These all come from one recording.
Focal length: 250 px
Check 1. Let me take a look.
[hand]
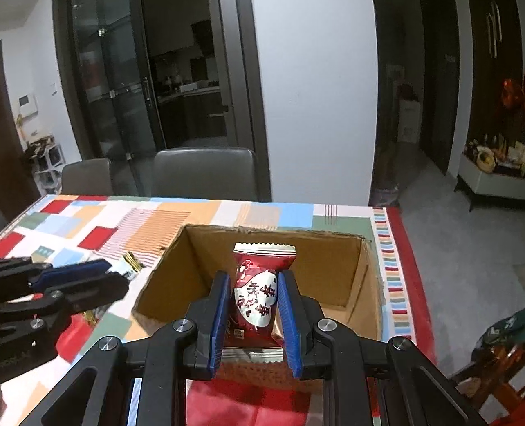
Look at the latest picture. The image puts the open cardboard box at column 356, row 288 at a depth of 29.5 centimeters.
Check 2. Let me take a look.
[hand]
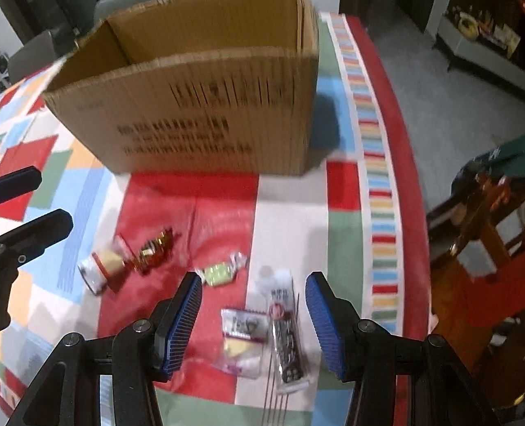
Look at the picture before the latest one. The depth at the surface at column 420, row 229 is 156.2 centimeters.
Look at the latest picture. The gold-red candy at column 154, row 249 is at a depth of 22.4 centimeters.
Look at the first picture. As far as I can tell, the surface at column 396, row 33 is 242.8 centimeters from the camera.
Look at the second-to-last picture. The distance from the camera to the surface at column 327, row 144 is 128.4 centimeters.
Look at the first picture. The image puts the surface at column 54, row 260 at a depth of 50.2 centimeters.
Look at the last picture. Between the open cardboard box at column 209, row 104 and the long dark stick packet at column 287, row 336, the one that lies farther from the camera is the long dark stick packet.
